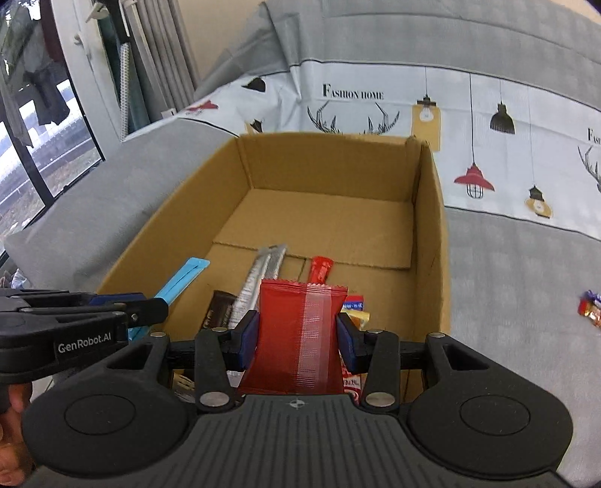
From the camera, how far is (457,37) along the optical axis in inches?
14.70

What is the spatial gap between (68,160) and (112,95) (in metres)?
1.765

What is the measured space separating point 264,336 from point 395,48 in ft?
1.952

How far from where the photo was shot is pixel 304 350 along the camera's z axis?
12.8 centimetres

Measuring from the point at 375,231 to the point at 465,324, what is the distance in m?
0.163

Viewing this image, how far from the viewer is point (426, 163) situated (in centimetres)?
29.9

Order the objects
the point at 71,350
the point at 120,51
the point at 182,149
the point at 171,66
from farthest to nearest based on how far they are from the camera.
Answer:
the point at 171,66, the point at 120,51, the point at 182,149, the point at 71,350

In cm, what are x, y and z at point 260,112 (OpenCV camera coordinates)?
(-7.9, -27.7, 49.3)

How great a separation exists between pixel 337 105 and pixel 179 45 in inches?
27.42

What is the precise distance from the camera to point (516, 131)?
1.288 feet

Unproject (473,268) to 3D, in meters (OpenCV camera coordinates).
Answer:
(0.229, 0.018, 0.322)

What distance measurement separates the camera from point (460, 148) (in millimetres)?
443

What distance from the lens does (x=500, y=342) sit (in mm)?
245

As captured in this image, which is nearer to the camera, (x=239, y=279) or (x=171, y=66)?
(x=239, y=279)

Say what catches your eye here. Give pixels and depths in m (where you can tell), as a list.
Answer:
- printed white cloth [488, 131]: 0.419 m
- window [30, 131]
- red snack packet [301, 338]: 0.131 m
- red stick [319, 268]: 0.314 m
- open cardboard box [432, 225]
- loose wrapped candy [592, 308]

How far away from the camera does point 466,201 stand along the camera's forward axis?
408mm

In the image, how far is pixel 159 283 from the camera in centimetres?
28.8

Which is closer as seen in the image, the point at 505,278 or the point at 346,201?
the point at 505,278
